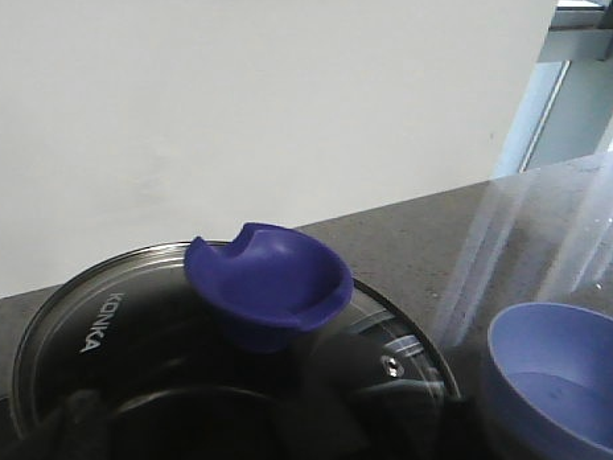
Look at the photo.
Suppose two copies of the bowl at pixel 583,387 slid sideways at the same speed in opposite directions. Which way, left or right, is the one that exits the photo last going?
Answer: left
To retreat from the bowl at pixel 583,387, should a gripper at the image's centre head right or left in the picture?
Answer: left
